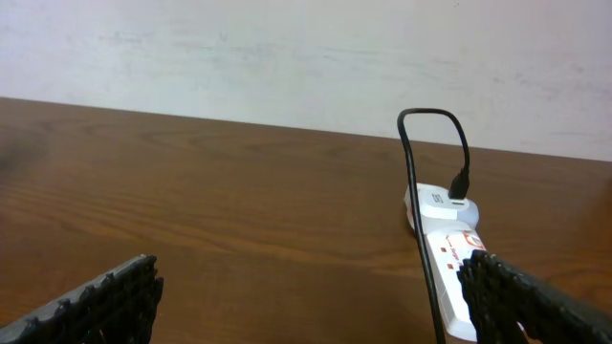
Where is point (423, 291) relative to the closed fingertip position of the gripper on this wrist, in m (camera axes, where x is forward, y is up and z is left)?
(0.195, -0.079, -0.113)

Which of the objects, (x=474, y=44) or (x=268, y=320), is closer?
(x=268, y=320)

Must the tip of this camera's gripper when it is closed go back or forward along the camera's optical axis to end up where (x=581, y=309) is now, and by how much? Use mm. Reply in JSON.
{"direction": "back", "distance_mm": 38}

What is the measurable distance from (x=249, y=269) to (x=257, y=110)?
1.243 ft

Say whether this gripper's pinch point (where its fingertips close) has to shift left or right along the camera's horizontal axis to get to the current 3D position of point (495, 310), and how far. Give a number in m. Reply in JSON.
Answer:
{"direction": "right", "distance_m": 0.049}

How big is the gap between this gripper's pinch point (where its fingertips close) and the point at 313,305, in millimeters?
196

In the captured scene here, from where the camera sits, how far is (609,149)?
0.57 metres

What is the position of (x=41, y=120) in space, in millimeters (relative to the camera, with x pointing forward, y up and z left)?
(580, 94, 494)

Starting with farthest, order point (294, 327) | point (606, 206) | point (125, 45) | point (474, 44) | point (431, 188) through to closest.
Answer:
point (125, 45), point (474, 44), point (606, 206), point (431, 188), point (294, 327)

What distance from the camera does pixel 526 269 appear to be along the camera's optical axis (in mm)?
321

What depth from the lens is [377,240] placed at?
1.141ft

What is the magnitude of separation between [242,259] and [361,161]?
0.886ft

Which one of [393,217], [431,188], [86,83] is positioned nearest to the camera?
[431,188]

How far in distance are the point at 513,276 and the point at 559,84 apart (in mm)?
630

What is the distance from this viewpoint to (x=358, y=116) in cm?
59.5

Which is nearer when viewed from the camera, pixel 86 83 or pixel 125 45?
pixel 125 45

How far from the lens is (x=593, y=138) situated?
0.57 m

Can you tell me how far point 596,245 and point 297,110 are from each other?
475 millimetres

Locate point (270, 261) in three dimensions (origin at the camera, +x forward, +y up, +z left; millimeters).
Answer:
(313, -91, 33)

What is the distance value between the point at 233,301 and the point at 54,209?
0.26m

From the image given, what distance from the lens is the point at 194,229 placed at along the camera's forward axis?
346 millimetres

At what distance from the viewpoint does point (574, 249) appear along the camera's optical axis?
1.154 ft

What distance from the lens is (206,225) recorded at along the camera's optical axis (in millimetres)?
354

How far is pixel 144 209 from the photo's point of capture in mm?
372

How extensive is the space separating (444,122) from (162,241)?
516 mm

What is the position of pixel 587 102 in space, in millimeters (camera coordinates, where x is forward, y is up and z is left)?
(539, 119, -499)

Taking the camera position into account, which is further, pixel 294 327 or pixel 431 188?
pixel 431 188
